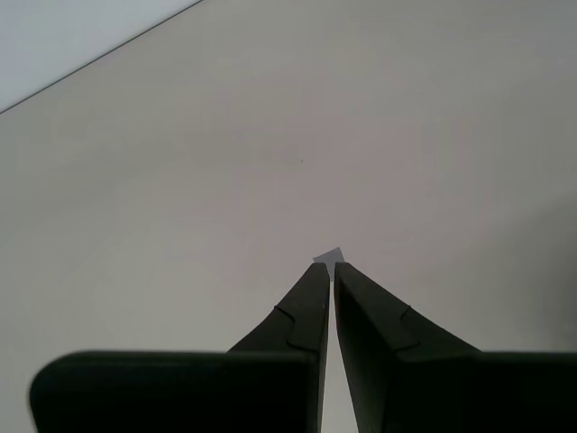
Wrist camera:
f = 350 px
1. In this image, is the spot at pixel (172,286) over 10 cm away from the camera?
Yes.
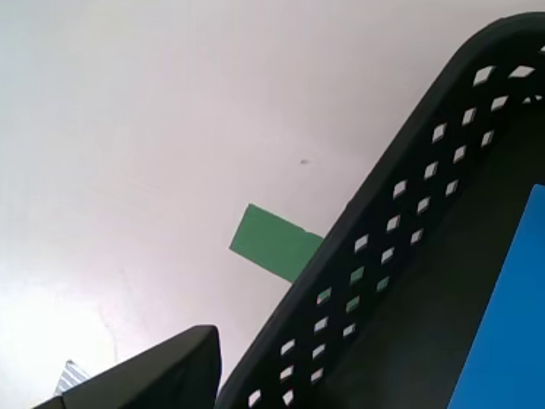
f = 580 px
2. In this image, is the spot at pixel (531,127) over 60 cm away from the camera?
No.
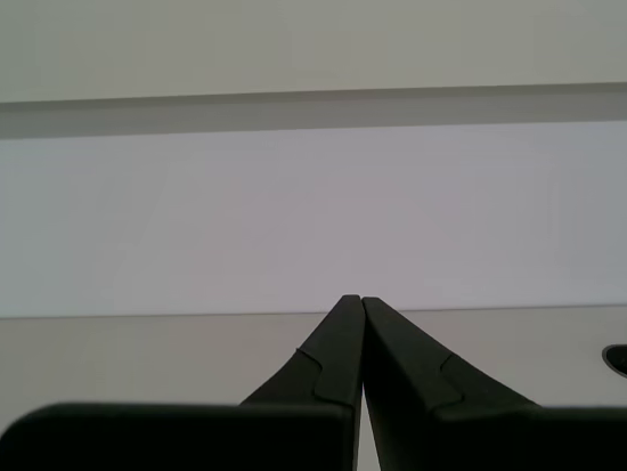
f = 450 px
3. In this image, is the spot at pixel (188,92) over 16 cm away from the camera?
Yes.
